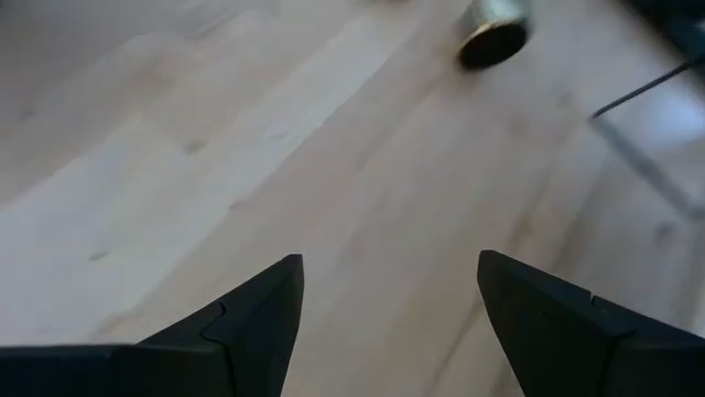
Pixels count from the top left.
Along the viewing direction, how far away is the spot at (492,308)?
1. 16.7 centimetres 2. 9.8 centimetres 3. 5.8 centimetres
2.
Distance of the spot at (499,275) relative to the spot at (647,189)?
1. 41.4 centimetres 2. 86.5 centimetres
1.
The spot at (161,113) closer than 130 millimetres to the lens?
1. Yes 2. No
2.
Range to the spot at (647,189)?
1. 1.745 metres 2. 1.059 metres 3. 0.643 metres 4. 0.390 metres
4.
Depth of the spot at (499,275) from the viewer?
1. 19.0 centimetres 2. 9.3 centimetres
2.
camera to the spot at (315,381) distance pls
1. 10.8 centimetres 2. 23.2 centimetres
2.
